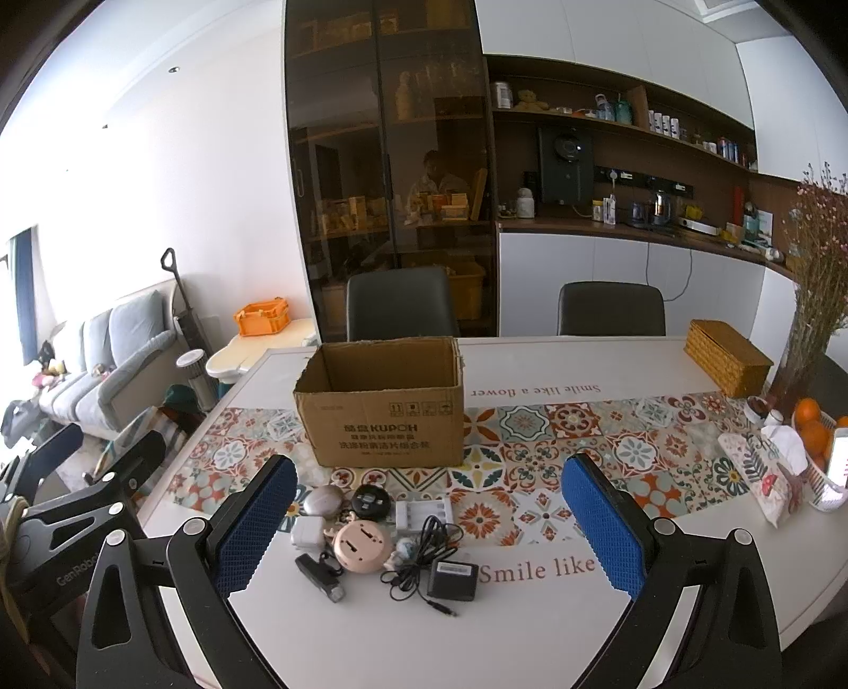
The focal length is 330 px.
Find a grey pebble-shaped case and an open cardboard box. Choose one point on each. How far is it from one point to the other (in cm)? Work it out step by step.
Grey pebble-shaped case: pixel (324, 501), depth ≈ 40.3 cm
Open cardboard box: pixel (385, 411), depth ≈ 41.9 cm
Difference across the image ≈ 15.3 cm
Depth difference = 41.9 - 40.3 = 1.6 cm
Total distance = √(difference across the image² + depth difference²) = √(15.3² + 1.6²) = 15.4 cm
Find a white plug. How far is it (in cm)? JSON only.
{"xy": [308, 533], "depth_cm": 35.5}
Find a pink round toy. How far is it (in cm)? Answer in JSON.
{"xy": [363, 546], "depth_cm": 33.6}
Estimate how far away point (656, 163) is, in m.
1.173
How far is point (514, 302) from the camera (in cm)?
124.7
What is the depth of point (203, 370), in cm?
146.2
